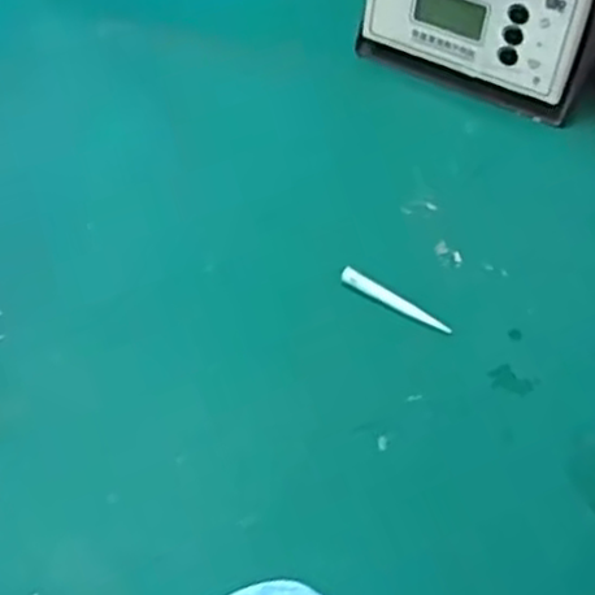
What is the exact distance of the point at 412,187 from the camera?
1.862 ft

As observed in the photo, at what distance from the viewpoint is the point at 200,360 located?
48.7 cm

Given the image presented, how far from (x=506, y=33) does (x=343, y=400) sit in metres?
0.275

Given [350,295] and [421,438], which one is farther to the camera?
[350,295]

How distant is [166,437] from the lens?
0.461 meters

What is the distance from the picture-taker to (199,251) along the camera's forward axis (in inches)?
20.85

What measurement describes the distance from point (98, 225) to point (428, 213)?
0.197 meters

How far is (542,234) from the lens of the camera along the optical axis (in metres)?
0.541

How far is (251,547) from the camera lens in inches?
16.84

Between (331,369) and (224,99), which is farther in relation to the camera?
(224,99)

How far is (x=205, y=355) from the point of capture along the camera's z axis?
48.9cm

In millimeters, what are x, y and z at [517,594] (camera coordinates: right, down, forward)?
(100, 132, 416)

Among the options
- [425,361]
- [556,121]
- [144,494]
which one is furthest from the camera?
[556,121]

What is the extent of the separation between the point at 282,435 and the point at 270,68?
0.282m

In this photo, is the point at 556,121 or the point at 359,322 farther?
the point at 556,121

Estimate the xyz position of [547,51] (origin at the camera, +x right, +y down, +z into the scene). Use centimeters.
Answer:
(16.4, -16.1, 56.7)

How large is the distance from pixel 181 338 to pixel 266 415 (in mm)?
66

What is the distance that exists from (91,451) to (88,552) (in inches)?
1.96

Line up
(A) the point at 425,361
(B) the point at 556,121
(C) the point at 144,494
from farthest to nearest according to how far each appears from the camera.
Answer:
1. (B) the point at 556,121
2. (A) the point at 425,361
3. (C) the point at 144,494

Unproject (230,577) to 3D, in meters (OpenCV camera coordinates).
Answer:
(-0.028, 0.122, 0.421)

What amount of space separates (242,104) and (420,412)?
0.812 feet

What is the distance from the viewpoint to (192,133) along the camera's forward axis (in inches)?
23.06

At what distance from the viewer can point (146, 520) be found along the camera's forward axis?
438 mm
